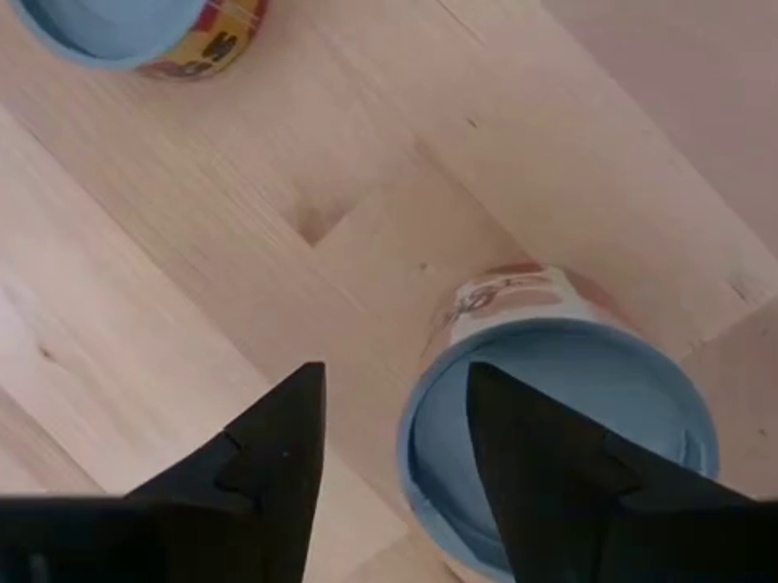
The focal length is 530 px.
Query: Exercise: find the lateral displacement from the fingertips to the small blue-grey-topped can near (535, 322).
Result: right: 0.025 m
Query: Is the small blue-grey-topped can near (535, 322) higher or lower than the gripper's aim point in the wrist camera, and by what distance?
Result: up: 0.013 m
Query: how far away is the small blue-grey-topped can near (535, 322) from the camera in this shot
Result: about 0.105 m
